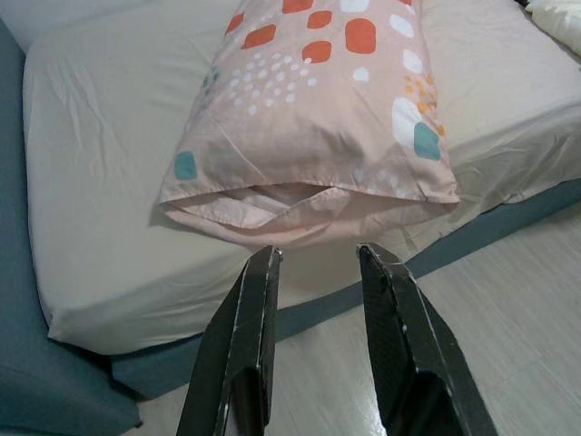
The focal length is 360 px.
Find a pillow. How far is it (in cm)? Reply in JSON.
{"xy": [313, 136], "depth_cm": 48.5}
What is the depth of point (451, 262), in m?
0.990
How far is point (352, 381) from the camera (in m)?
0.818
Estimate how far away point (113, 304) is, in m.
0.515
